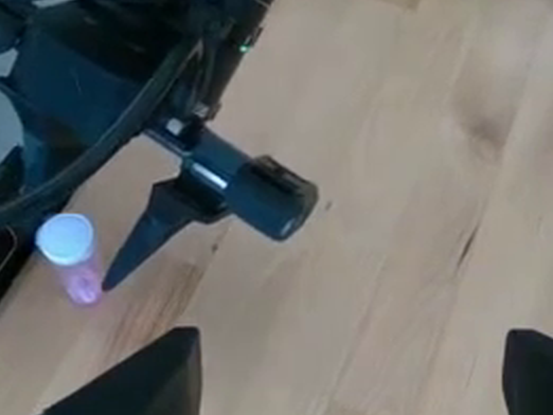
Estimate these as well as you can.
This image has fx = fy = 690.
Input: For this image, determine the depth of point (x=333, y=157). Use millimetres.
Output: It's 453 mm away.
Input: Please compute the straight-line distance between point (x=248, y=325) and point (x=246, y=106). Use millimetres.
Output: Estimated: 159 mm.
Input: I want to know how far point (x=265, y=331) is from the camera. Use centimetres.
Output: Roughly 38.6 cm.
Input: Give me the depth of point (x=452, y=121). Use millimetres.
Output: Around 475 mm.
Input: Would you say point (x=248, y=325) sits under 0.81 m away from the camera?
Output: yes
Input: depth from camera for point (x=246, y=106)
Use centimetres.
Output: Point (x=246, y=106) sits about 47.2 cm away.
